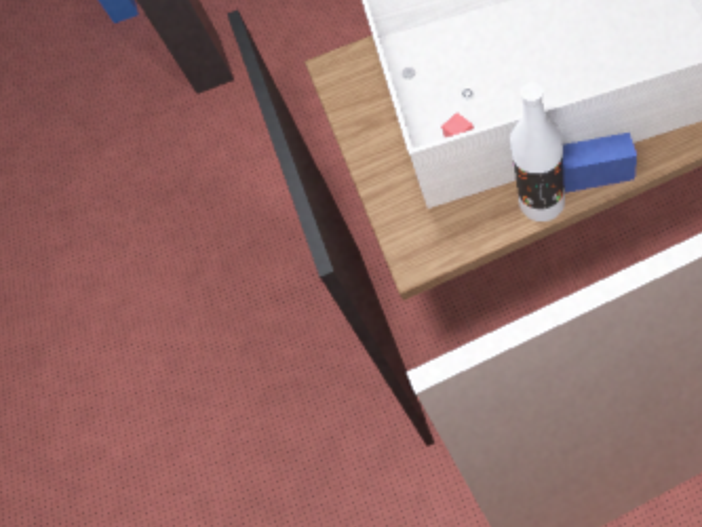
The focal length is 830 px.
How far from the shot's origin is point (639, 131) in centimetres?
132.7

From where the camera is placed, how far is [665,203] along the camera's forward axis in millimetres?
2093

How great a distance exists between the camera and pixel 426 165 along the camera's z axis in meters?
1.28

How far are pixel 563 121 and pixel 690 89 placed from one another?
0.723 ft

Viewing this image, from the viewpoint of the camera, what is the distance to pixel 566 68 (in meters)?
1.45

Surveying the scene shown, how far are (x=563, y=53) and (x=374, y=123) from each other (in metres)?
0.37

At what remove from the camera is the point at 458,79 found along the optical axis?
1494 millimetres

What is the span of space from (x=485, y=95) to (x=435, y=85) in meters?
0.10

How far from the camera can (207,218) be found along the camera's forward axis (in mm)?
2416

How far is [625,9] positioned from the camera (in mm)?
1476

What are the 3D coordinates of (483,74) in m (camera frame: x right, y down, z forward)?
(0.238, -0.345, 1.485)

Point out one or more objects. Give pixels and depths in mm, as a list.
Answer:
- block [599,163]: 1269 mm
- bottle [538,159]: 1168 mm

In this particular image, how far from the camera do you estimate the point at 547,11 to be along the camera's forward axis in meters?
1.52

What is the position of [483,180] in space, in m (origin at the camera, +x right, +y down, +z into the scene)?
(0.216, -0.137, 1.355)
